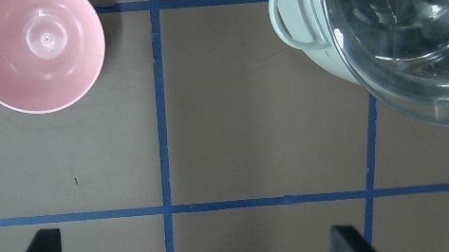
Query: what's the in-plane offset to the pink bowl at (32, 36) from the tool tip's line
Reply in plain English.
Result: Jog 14.5 cm to the left and 7.1 cm up.
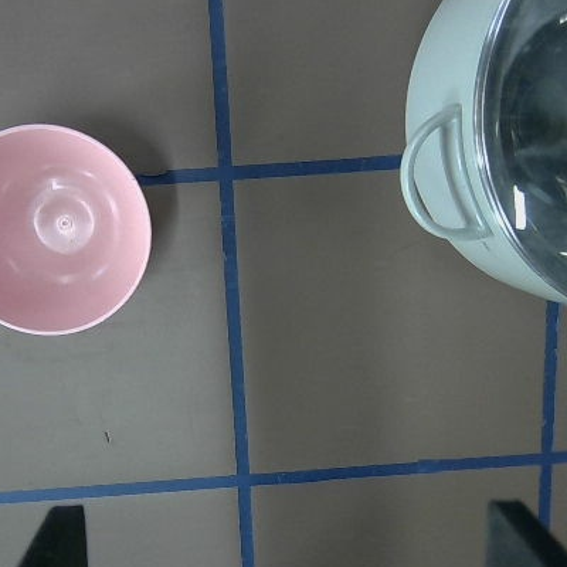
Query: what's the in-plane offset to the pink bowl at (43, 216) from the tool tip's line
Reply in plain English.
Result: Jog 14.4 cm to the left and 7.2 cm up.
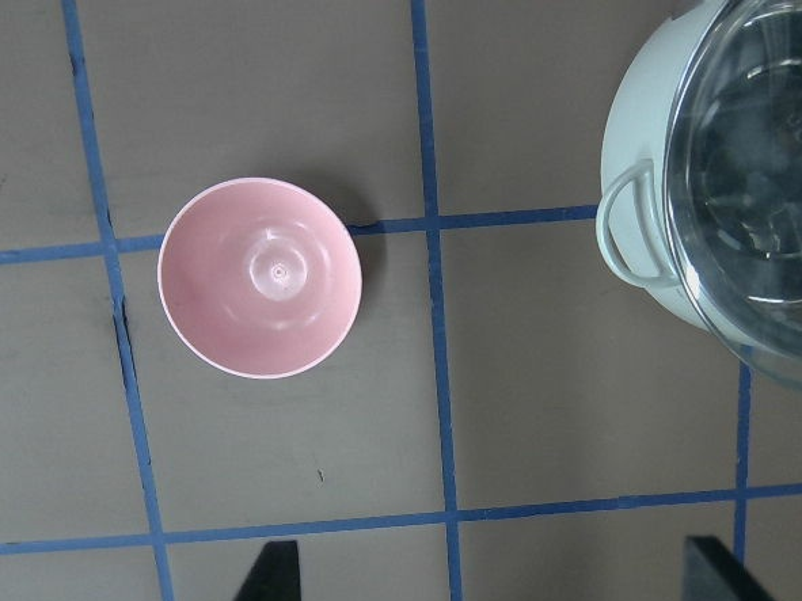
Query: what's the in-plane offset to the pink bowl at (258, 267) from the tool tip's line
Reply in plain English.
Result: Jog 14.5 cm to the left and 6.9 cm up.
